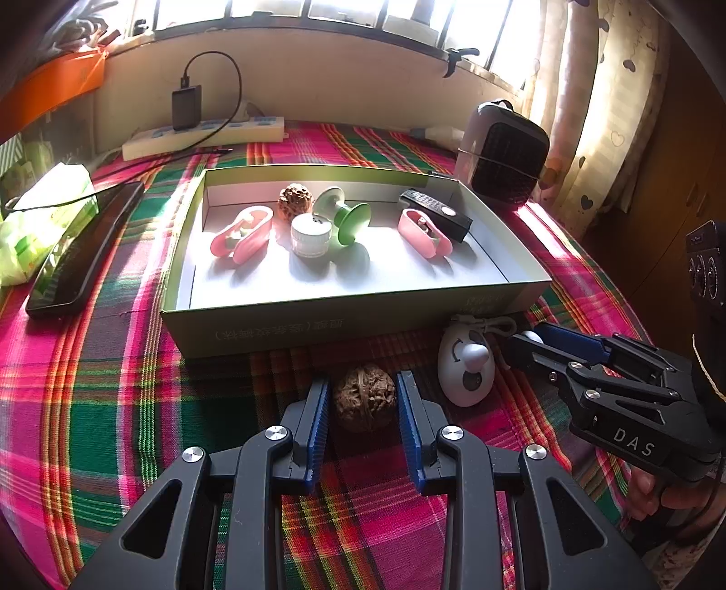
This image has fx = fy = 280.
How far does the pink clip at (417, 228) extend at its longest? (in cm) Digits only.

4.8

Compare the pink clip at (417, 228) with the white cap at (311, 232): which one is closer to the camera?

white cap

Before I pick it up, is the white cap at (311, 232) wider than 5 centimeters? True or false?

False

